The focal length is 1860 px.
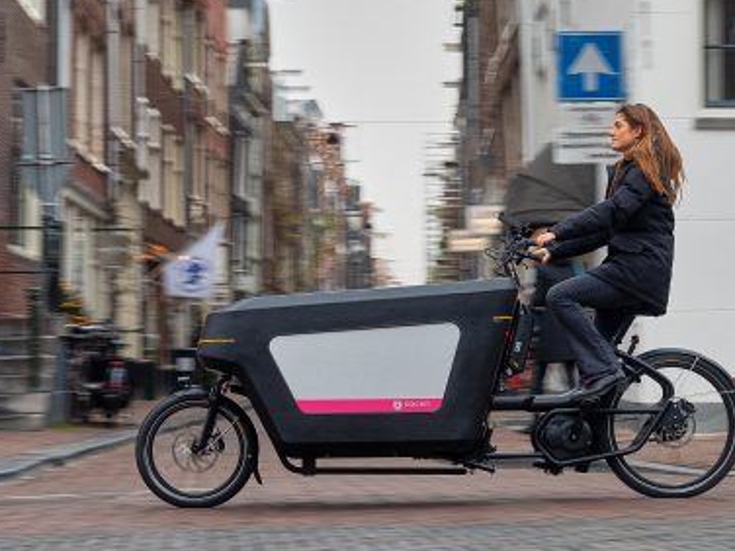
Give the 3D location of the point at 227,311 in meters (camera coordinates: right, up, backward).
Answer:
(-0.67, -0.17, -8.92)

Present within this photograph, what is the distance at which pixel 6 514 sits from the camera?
917 cm

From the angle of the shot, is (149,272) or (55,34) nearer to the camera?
(55,34)

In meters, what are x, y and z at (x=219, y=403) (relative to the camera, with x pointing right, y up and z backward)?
(-0.71, -0.62, -8.97)

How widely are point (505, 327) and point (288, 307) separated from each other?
104cm

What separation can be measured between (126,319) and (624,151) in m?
27.5

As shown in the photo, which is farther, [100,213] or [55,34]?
[100,213]

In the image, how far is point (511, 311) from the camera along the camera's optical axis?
8.83 metres

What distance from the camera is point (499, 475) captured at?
37.4 feet

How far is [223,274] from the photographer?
148 ft

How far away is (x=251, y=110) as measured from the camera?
228 feet

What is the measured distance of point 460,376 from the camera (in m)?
8.75

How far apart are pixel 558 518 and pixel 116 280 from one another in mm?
25989

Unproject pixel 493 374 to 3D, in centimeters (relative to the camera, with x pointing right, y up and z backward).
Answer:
(59, -46, -876)

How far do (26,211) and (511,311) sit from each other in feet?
52.1

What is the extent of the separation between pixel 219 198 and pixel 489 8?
56.5 feet

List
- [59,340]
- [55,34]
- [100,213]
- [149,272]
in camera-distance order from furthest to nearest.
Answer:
1. [149,272]
2. [100,213]
3. [55,34]
4. [59,340]

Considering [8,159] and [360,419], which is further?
[8,159]

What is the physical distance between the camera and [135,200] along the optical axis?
37339mm

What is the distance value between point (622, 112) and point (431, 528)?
245 cm

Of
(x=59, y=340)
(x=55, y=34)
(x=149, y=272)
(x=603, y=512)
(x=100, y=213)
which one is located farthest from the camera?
(x=149, y=272)

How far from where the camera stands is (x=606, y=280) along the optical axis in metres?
8.88

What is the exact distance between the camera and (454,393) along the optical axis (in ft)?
28.7
